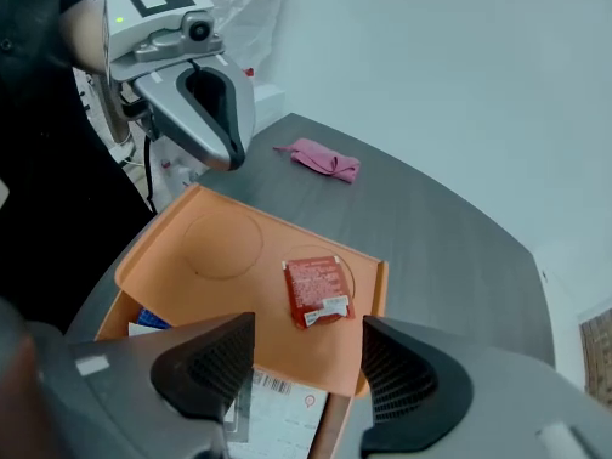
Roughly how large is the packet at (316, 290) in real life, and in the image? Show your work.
Physical span ≈ 5.5 cm
Opposite edges: (289, 296), (347, 284)
Apparent span = √((347 − 289)² + (296 − 284)²) = 59 px
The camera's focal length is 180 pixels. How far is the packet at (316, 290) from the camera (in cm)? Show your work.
Distance from the camera = focal length × physical span / apparent span = 180 × 5.5 / 59 = 16.8 cm
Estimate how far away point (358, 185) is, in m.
0.396
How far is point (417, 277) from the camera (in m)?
0.291
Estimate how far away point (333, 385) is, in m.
0.122
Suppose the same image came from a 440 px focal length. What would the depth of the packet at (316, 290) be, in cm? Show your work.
Distance from the camera = focal length × physical span / apparent span = 440 × 5.5 / 59 = 41.0 cm
